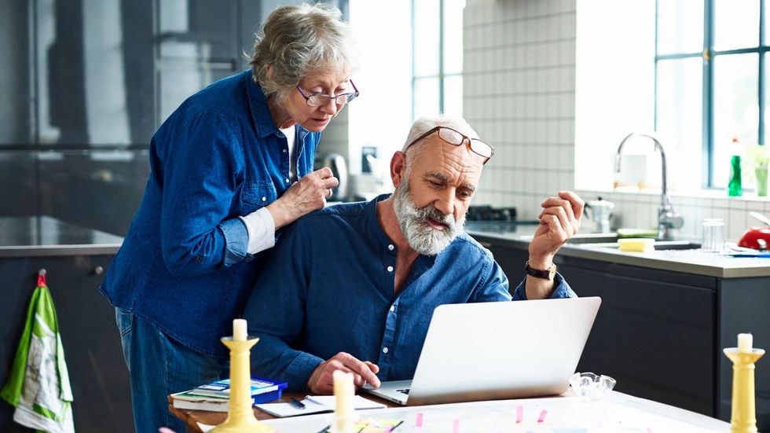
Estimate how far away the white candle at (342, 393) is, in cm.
137.7
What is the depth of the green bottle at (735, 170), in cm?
419.9
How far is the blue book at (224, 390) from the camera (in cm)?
183.1
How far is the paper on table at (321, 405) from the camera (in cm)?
178.2
